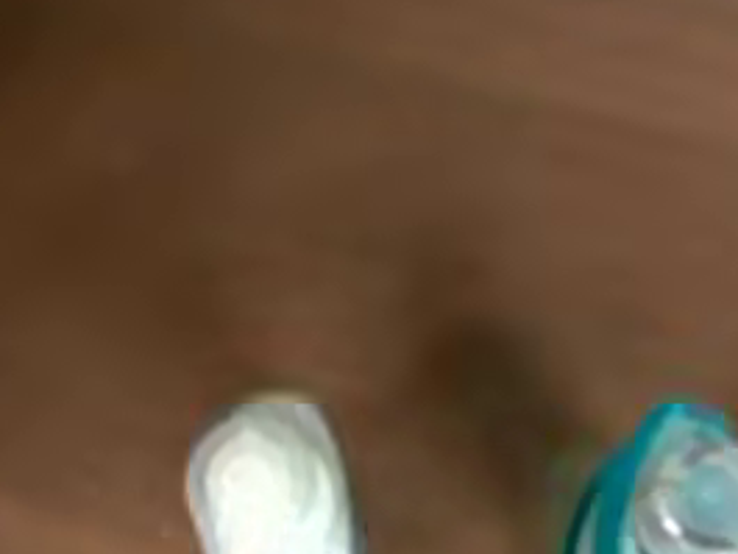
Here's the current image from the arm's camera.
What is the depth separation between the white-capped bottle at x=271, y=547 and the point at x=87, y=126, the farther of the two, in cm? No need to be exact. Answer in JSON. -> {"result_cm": 23}
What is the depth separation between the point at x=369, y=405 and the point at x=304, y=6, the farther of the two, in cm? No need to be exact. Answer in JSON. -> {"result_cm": 9}
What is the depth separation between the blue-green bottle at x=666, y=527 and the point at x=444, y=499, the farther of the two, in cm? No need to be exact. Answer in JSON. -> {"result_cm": 18}
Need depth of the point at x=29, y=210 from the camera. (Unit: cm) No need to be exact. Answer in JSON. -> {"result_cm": 48}
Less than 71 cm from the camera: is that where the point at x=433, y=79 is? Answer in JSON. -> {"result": true}
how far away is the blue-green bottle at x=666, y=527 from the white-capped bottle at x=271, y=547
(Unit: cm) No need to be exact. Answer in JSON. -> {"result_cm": 11}
